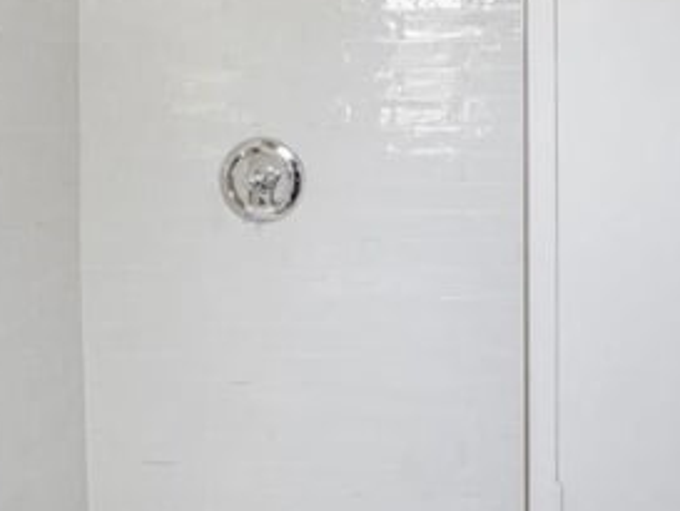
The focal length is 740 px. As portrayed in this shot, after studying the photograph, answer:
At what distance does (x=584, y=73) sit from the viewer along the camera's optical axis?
1493 millimetres

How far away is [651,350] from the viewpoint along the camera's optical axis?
156 cm

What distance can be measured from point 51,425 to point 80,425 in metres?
0.11

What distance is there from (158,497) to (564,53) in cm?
132

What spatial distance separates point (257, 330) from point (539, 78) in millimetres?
824

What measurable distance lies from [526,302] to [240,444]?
702 millimetres

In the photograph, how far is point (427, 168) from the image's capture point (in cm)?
159

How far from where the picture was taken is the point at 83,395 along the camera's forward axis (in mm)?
1828

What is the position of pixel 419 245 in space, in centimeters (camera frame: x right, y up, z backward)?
(18, 2, -162)

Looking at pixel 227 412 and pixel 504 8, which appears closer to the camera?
pixel 504 8

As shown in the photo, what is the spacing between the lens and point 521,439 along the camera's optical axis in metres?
1.65

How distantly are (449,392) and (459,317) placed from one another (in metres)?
0.17

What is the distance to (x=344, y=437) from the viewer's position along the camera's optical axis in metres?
1.73

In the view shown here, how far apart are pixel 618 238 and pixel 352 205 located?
0.59 m

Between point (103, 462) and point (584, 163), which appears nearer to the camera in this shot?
point (584, 163)

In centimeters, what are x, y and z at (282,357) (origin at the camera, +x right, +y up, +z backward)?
(-11, -21, -173)

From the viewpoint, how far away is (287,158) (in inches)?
64.5

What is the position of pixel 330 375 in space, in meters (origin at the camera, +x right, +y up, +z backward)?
(-0.01, -0.25, -1.71)

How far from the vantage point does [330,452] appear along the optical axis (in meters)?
1.74

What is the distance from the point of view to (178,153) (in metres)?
1.70
